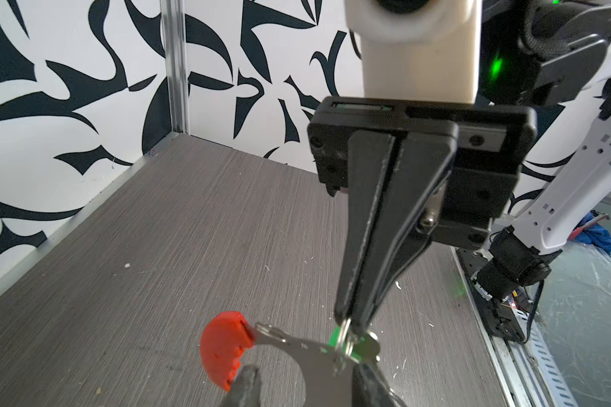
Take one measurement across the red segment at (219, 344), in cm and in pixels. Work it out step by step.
True size ~ 2.1 cm
Edge pixels: (202, 335), (241, 356)
Size in the image = sqrt((241 - 202)**2 + (356 - 335)**2) = 44 px
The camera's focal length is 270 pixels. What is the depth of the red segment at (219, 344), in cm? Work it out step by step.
Distance from the camera = focal length * true size / size in the image = 270 * 2.1 / 44 = 12.9 cm
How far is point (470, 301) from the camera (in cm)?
52.7
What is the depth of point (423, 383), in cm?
39.2
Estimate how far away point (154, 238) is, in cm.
45.6
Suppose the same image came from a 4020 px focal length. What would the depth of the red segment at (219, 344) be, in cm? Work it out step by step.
Distance from the camera = focal length * true size / size in the image = 4020 * 2.1 / 44 = 191.9 cm
